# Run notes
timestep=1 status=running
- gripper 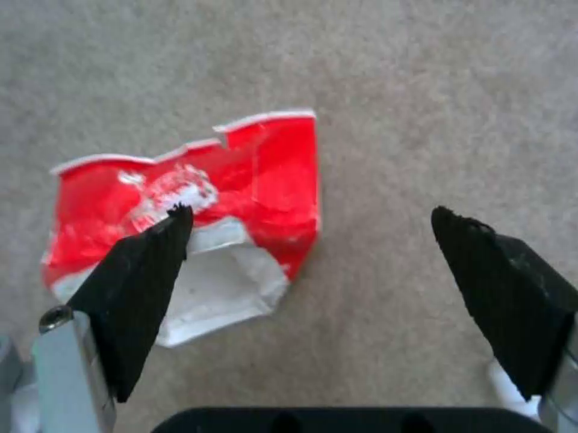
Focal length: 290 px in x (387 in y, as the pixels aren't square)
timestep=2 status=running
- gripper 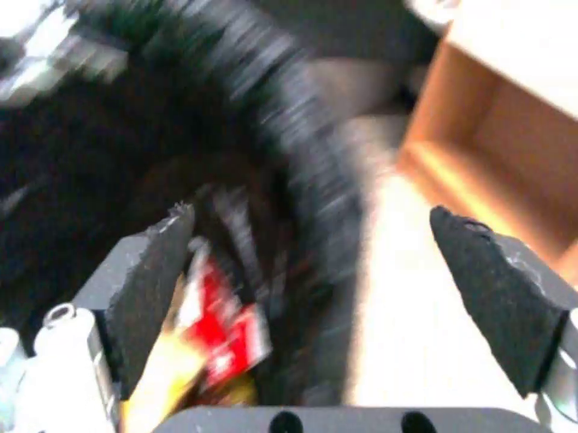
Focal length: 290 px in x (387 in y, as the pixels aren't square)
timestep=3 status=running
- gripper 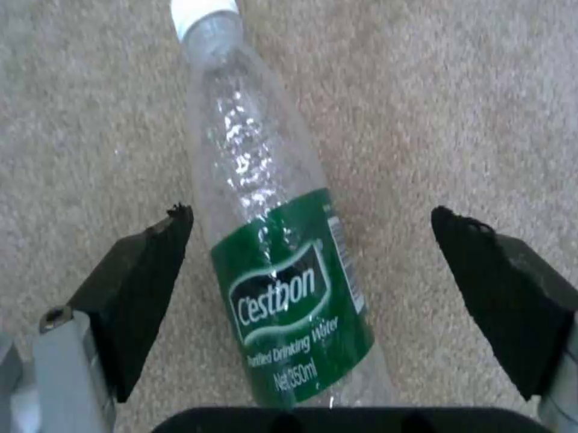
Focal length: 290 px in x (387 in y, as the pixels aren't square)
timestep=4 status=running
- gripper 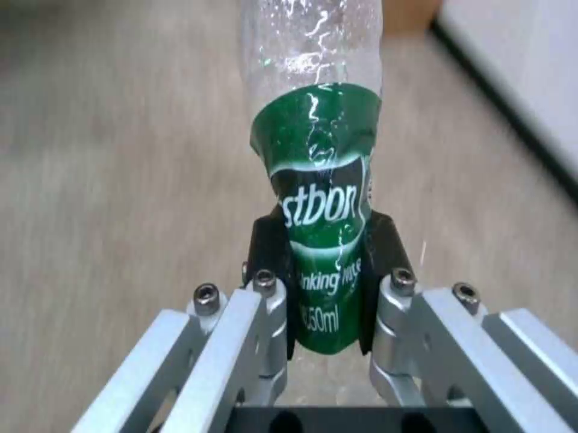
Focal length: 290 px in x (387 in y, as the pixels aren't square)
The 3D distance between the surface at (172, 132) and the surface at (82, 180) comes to 12.3 cm.
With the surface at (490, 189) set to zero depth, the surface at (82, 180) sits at -25.6 cm.
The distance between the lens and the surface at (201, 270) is 35.1 cm.
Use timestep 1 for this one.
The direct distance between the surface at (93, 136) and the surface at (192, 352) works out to 13.5 cm.
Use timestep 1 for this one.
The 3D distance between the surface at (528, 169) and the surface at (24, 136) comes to 36.0 cm.
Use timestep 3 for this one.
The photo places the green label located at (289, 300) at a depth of 11.8 cm.
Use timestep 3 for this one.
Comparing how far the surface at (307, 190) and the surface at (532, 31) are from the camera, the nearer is the surface at (307, 190).
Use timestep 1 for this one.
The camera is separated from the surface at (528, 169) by 21.3 cm.
